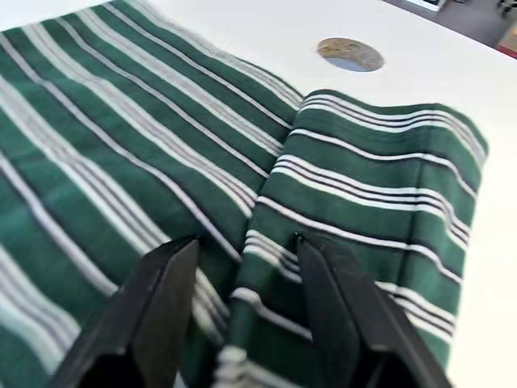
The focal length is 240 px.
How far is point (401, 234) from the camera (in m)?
0.103
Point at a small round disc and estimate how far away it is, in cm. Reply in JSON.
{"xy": [349, 54], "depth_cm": 20.8}
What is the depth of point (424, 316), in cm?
8.6
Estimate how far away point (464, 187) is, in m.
0.121
